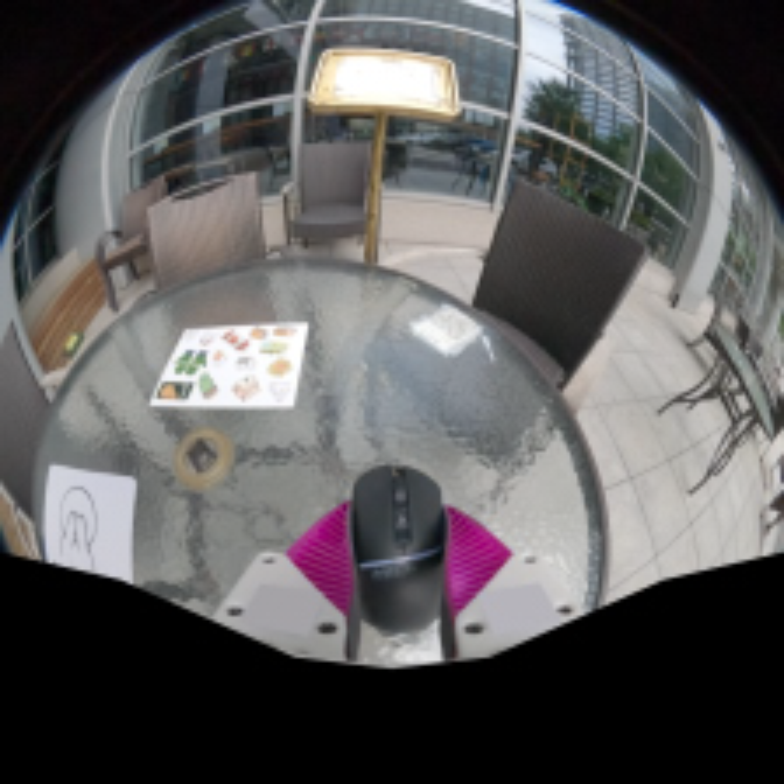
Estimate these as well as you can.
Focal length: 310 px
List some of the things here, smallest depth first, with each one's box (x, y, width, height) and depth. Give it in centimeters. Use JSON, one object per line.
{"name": "black metal table", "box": [35, 259, 571, 357], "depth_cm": 32.7}
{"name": "sticker sheet", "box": [150, 322, 158, 88], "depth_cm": 36.9}
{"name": "wicker chair", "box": [472, 178, 172, 210], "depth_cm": 83.9}
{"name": "wicker chair", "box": [150, 172, 116, 118], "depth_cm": 92.5}
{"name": "wicker chair", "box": [284, 144, 87, 101], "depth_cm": 194.5}

